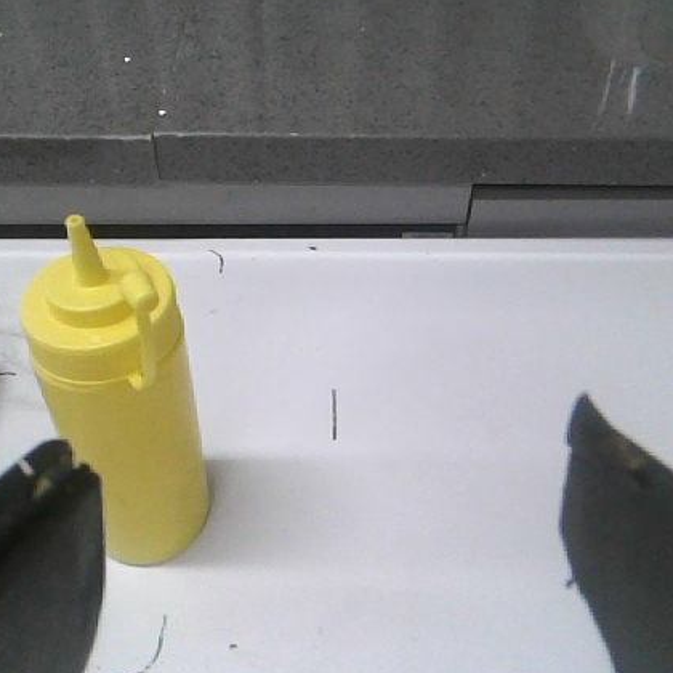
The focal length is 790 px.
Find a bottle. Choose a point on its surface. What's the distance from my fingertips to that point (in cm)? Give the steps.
Where the fingertips would meet: at (331, 491), depth ≈ 11.7 cm
Bottle: at (103, 324), depth ≈ 29.6 cm
Forward = object depth - fingertip depth = 29.6 - 11.7 = 17.9 cm
Right of the fingertips ≈ -8.1 cm
Down from the fingertips ≈ -1.3 cm
Total distance = √(forward² + right² + down²) = √(17.9² + (-8.1)² + (-1.3)²) = 19.7 cm
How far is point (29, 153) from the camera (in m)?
0.529
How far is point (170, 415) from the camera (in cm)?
33.5
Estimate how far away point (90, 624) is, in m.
0.113
